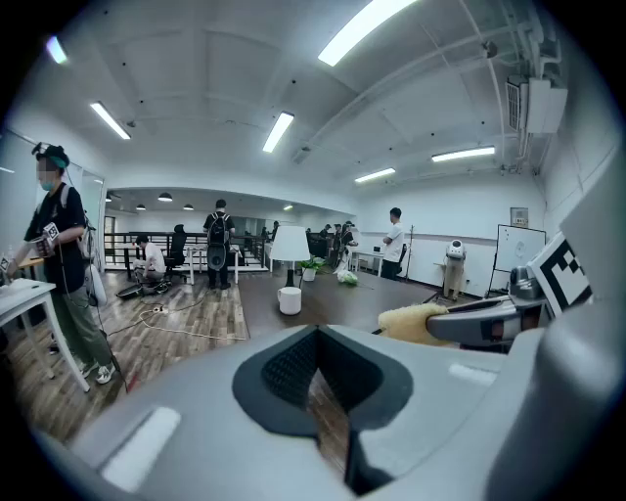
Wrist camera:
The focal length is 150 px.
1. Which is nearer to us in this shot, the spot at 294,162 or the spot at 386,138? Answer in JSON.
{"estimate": "spot at 386,138"}
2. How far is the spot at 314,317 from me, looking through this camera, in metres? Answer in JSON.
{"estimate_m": 0.56}
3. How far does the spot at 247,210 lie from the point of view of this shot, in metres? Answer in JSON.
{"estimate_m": 4.39}
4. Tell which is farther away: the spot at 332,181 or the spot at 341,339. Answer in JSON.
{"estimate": "spot at 332,181"}
